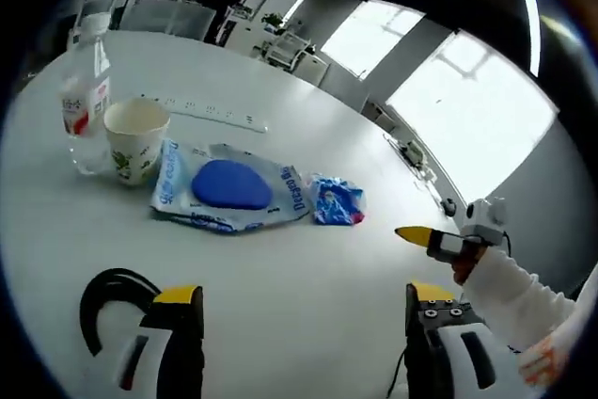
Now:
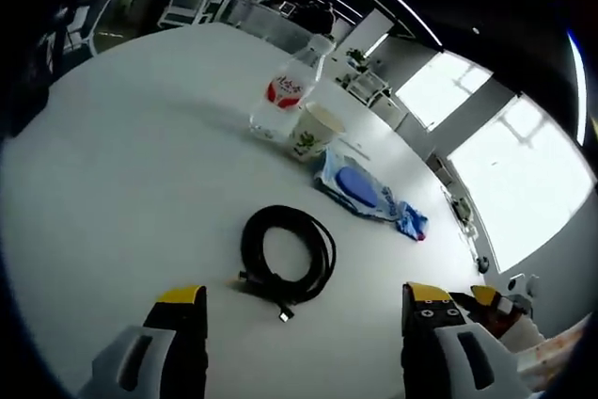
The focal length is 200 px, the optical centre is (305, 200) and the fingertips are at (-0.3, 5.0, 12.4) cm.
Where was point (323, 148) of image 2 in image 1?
[150, 157]
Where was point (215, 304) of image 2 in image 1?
out of view
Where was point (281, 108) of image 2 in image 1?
[78, 134]
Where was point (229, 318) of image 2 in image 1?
out of view
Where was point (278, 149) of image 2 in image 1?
[108, 179]
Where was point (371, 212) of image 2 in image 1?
[257, 220]
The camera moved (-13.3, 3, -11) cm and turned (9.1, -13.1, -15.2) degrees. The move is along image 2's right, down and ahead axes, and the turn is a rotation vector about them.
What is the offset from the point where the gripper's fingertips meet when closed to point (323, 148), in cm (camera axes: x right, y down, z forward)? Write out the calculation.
Same point in image 1: (150, 157)
Lens distortion: too large to triangulate
Estimated depth ≈ 29.5 cm
Right of the camera ≈ 2.9 cm
Down from the camera ≈ -7.9 cm
From the fingertips = (right, down, depth) − fingertips = (2.9, -7.9, 29.5) − (-0.3, 5.0, 12.4) = (3.2, -12.9, 17.1) cm
Between the fingers? no
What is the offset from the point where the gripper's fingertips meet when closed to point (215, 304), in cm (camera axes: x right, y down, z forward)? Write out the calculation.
Same point in image 1: out of view, so can't triangulate
Estimated depth ≈ 14.0 cm
Right of the camera ≈ -7.6 cm
Down from the camera ≈ 8.8 cm
From the fingertips = (right, down, depth) − fingertips = (-7.6, 8.8, 14.0) − (-0.3, 5.0, 12.4) = (-7.3, 3.8, 1.6) cm
Between the fingers? no
